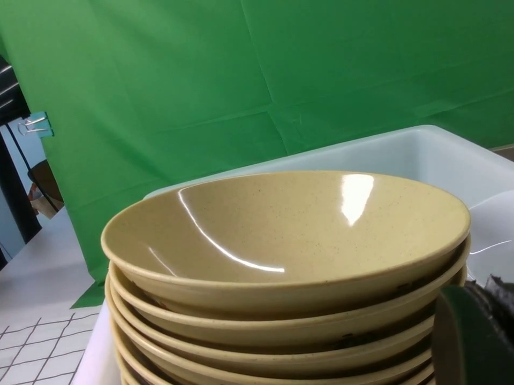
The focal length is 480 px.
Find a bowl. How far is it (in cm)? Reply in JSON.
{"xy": [293, 244], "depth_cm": 36.7}
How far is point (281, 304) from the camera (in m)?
0.204
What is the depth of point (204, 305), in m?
0.213
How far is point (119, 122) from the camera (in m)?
0.635
